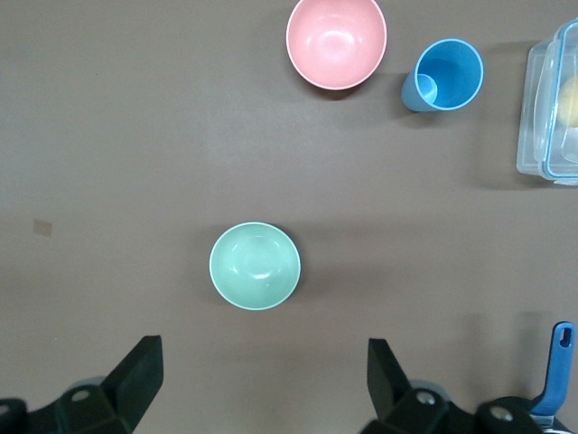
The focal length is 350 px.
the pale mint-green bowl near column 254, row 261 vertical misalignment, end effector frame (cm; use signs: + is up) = -5.5
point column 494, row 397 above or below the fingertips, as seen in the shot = below
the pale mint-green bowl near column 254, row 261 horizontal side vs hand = left
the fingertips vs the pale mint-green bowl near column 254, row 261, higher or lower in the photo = lower
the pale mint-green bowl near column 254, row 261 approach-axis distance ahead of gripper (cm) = 39.4
